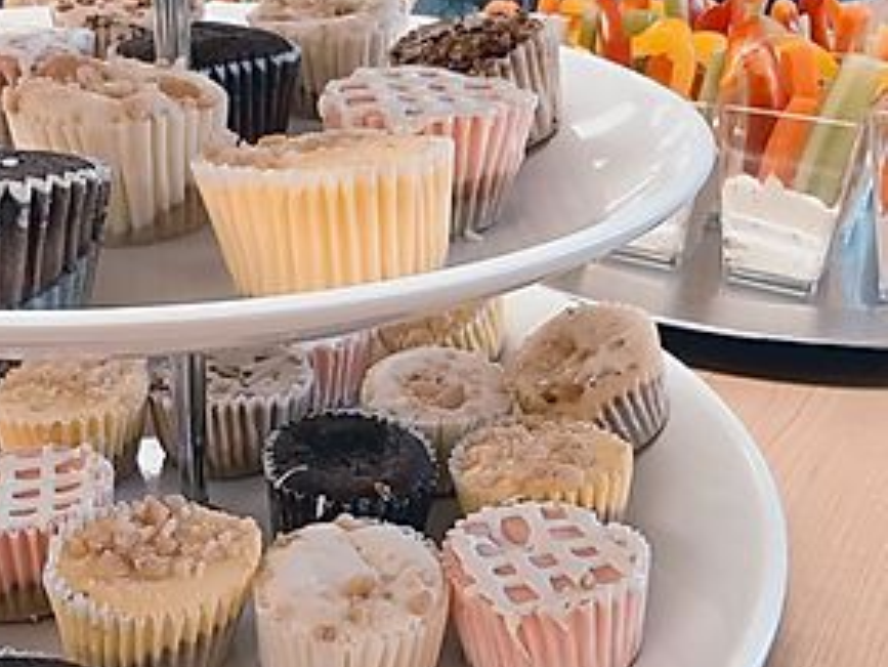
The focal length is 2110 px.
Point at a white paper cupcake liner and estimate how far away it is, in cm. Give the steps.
Pixel: (136, 164)
Edges: (10, 115), (198, 195)
Span in pixels = sqrt((198 - 10)^2 + (195 - 115)^2) = 204 px
Real span: about 6.1 cm
Distance = focal length * real span / span in pixels = 2110 * 6.1 / 204 = 63.1 cm
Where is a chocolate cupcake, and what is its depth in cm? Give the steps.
Pixel: (238, 72)
Edges: (136, 32), (290, 99)
Span in pixels = sqrt((290 - 136)^2 + (99 - 32)^2) = 168 px
Real span: about 5.7 cm
Distance = focal length * real span / span in pixels = 2110 * 5.7 / 168 = 71.6 cm
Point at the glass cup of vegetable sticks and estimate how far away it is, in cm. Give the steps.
Pixel: (785, 195)
Edges: (769, 287), (797, 115)
Span in pixels = sqrt((797 - 769)^2 + (287 - 115)^2) = 174 px
Real span: about 7.9 cm
Distance = focal length * real span / span in pixels = 2110 * 7.9 / 174 = 95.8 cm
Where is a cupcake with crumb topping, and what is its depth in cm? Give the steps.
Pixel: (152, 591)
Edges: (66, 647), (256, 530)
Span in pixels = sqrt((256 - 66)^2 + (647 - 530)^2) = 223 px
Real span: about 6.8 cm
Distance = focal length * real span / span in pixels = 2110 * 6.8 / 223 = 64.3 cm
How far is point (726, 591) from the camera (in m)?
0.679
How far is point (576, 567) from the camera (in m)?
0.640
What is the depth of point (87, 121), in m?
0.626
